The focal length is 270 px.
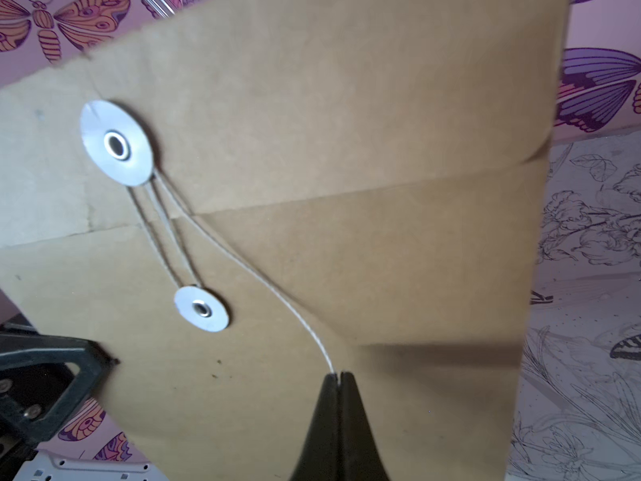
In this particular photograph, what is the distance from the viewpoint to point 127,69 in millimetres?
74

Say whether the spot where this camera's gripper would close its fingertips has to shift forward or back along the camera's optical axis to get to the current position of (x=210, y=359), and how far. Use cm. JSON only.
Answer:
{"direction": "forward", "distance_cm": 3.4}

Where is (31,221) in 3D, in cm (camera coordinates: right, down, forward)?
(-11.4, -0.7, 11.5)

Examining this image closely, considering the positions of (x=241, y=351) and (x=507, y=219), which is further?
(x=241, y=351)

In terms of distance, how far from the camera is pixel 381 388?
104 millimetres

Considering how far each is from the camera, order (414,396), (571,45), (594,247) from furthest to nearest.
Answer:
(571,45) > (594,247) > (414,396)

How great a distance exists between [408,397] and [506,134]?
0.298 ft

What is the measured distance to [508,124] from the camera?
5.1 centimetres

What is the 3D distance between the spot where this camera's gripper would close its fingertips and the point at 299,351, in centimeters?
2.0

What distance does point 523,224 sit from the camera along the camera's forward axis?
6.0 cm

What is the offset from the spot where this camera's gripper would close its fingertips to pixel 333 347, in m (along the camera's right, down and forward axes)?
(-0.002, -0.012, 0.004)

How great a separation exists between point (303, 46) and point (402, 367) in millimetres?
95

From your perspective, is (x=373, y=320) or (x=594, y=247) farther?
(x=594, y=247)

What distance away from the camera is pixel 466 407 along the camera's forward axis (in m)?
0.095

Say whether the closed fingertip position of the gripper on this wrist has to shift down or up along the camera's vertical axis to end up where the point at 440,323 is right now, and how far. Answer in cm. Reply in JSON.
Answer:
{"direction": "up", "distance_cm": 2.5}

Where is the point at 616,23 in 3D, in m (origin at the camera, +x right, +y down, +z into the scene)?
(0.388, -0.264, 0.324)

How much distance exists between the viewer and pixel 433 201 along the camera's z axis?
64 mm

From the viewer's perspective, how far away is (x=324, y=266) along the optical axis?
0.083 metres

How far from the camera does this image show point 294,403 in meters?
0.127

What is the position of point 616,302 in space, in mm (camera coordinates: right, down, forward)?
(352, 69, 298)

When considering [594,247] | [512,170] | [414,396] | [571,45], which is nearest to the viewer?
[512,170]

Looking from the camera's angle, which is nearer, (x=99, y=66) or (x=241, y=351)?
(x=99, y=66)

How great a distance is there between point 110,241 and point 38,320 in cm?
9.0

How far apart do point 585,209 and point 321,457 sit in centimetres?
50.4

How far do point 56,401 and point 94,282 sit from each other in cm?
10.6

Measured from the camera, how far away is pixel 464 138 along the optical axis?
5.5cm
